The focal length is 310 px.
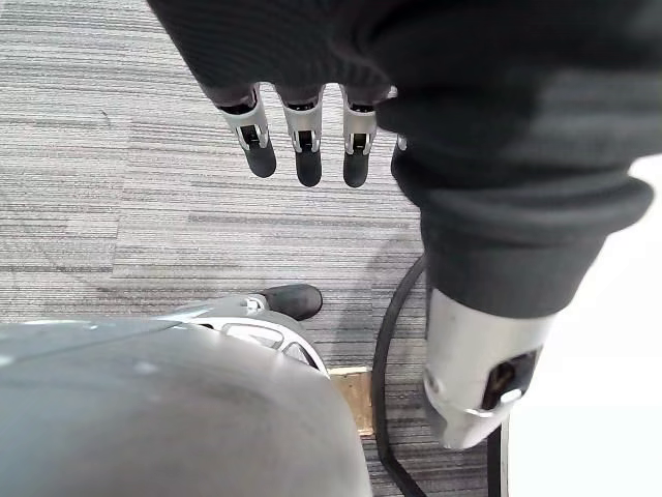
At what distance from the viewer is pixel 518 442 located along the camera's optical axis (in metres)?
0.245

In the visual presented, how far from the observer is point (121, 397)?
11.2 cm

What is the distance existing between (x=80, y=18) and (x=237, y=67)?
844mm

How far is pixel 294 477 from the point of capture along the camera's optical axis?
11.2 cm

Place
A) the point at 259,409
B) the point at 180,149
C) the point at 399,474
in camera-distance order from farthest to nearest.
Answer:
1. the point at 180,149
2. the point at 399,474
3. the point at 259,409

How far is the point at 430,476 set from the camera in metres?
0.562

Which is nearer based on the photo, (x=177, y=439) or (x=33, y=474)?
(x=33, y=474)

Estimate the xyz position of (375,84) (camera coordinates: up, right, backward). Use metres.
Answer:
(0.049, 0.010, -0.089)

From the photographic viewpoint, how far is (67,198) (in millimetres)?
569

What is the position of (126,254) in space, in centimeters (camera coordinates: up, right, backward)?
(0.7, -38.5, -56.7)

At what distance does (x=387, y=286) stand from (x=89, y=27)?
784mm

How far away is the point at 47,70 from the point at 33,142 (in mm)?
147

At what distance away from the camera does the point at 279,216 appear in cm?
60.7

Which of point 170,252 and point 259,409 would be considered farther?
point 170,252

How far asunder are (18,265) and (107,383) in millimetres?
644

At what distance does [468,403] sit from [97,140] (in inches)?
29.56

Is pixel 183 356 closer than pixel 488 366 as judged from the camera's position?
No

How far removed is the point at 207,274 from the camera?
0.574 metres

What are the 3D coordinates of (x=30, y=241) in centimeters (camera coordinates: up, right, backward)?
(2.9, -54.9, -55.3)

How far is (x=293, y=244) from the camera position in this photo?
0.596m

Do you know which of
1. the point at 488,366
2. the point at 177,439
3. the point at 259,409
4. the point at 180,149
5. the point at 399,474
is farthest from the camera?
the point at 180,149

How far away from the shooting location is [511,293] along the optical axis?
0.062 metres

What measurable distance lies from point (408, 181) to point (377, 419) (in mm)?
574
